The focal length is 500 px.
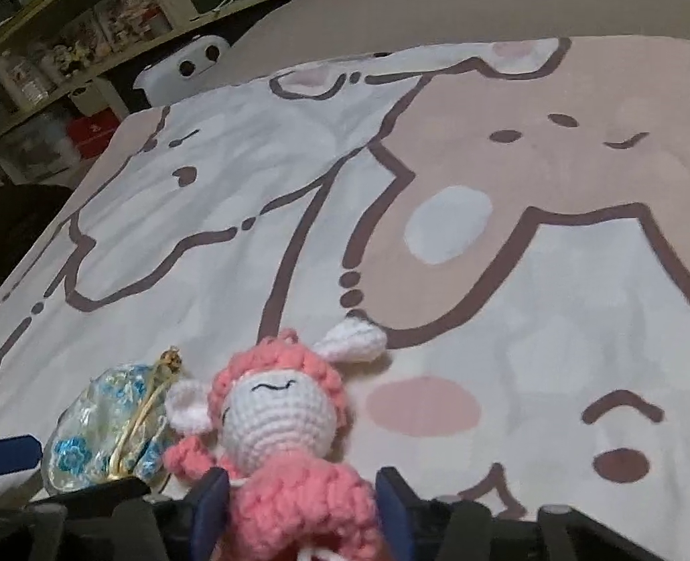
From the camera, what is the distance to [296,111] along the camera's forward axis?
17.87 inches

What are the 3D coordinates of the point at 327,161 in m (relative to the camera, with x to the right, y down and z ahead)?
(-0.012, -0.090, 0.372)

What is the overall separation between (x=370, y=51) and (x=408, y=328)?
0.416 meters

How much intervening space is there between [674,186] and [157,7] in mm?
1202

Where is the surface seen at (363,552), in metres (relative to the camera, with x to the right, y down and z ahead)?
(0.007, 0.083, 0.138)

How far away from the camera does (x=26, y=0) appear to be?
1307mm

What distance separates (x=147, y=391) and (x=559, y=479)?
0.611ft

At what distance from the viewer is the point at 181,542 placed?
8.6 cm

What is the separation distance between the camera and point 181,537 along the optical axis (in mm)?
87

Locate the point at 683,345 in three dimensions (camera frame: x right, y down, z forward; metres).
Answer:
(0.153, 0.023, 0.186)

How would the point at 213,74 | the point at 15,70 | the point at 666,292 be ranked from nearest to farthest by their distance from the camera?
the point at 666,292
the point at 213,74
the point at 15,70

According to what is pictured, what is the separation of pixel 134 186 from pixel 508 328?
37.9cm

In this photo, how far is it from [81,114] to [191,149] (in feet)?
3.898

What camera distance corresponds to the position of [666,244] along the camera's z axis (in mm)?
223

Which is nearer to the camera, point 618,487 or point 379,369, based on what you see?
point 618,487

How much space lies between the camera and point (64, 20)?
4.030ft

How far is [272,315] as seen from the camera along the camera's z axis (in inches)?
10.69

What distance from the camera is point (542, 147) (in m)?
0.308

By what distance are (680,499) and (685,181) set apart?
19.1 centimetres

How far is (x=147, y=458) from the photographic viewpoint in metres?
0.202

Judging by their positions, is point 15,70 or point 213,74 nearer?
point 213,74

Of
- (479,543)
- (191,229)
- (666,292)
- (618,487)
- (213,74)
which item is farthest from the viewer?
(213,74)

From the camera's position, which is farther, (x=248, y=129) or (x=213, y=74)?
(x=213, y=74)
